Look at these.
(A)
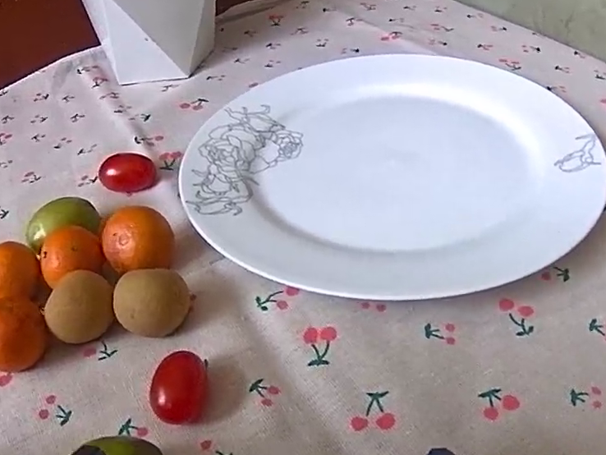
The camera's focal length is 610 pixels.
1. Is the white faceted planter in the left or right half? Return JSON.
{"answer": "left"}
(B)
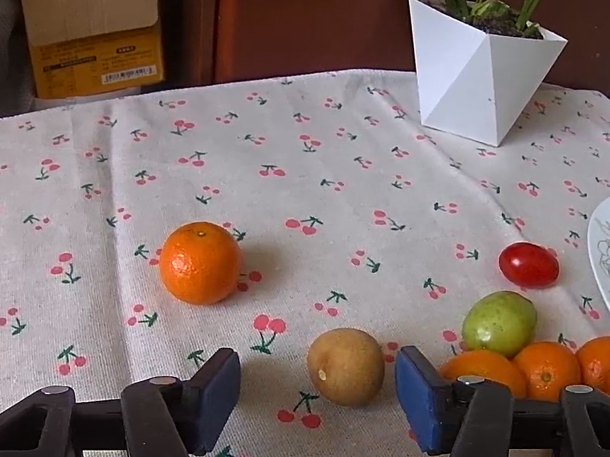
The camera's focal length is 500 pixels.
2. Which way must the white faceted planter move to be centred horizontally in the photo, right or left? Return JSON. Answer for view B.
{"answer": "left"}
